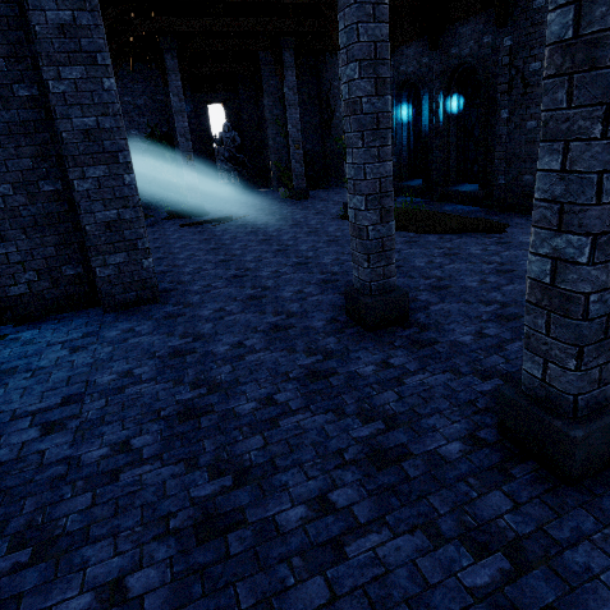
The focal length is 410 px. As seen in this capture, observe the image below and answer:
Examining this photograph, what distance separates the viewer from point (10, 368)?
6064mm

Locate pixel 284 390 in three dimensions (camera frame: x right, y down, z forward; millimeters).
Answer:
(-229, 954, 4822)

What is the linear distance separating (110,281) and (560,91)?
23.8 feet

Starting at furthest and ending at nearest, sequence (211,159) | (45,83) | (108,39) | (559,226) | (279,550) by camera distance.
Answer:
(211,159) → (108,39) → (45,83) → (279,550) → (559,226)

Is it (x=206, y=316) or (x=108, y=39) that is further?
(x=108, y=39)

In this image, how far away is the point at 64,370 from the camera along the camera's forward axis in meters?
5.82

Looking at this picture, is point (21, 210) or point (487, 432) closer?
point (487, 432)

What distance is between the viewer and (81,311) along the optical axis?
7930mm

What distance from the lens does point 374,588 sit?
275 cm

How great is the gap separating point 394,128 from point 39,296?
1466 centimetres

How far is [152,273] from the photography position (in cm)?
773

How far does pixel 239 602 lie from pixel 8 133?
298 inches

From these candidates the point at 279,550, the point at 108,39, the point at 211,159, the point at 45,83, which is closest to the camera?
the point at 279,550

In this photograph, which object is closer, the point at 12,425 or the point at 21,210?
the point at 12,425

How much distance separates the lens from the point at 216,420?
4453 millimetres

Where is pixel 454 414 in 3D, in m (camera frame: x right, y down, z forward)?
(1.48, 1.06, 4.15)

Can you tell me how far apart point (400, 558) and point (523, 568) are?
0.76 meters

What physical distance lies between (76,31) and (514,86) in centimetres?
1108

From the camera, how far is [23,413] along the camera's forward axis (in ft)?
16.3

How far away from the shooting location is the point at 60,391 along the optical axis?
209 inches

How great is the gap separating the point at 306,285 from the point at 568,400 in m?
5.36

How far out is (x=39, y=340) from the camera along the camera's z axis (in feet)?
22.5

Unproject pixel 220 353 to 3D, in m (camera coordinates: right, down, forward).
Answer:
(-1.17, 0.64, 5.79)
